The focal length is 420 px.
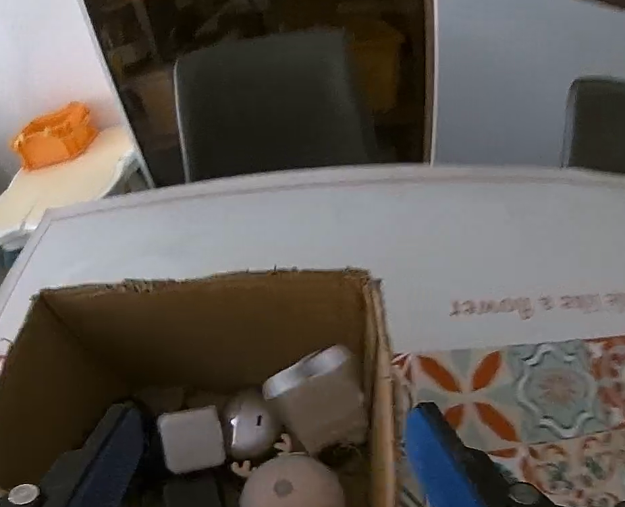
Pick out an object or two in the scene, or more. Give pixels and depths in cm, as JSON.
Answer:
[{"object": "white cube adapter", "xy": [191, 438], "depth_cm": 26.3}, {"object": "patterned tile-print mat", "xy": [605, 396], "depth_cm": 30.5}, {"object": "round pale ball-shaped gadget", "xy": [292, 501], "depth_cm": 23.6}, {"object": "dark cube", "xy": [196, 501], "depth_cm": 24.7}, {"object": "open cardboard box", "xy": [193, 322], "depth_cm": 26.5}]

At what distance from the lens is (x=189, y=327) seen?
0.270 metres

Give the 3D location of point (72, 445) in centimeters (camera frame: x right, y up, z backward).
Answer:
(-18.4, -14.5, -25.7)

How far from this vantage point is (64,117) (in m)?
1.323

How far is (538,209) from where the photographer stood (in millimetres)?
495

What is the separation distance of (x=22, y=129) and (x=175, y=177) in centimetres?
85.4

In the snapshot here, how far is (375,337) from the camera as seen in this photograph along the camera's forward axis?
21.9 centimetres

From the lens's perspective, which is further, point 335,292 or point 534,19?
point 534,19

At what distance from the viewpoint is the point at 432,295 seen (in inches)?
16.23

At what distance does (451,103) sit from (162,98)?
823 millimetres

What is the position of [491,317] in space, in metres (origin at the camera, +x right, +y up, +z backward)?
(0.179, -0.059, -0.385)

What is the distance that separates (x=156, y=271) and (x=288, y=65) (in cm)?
52.8

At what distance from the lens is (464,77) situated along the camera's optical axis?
0.893 meters

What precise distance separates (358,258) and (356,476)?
0.789 ft

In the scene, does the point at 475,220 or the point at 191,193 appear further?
the point at 191,193

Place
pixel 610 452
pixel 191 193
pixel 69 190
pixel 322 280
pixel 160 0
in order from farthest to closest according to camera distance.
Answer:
pixel 69 190, pixel 160 0, pixel 191 193, pixel 610 452, pixel 322 280

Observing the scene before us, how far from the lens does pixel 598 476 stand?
0.833 feet

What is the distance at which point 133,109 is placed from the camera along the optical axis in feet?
3.658
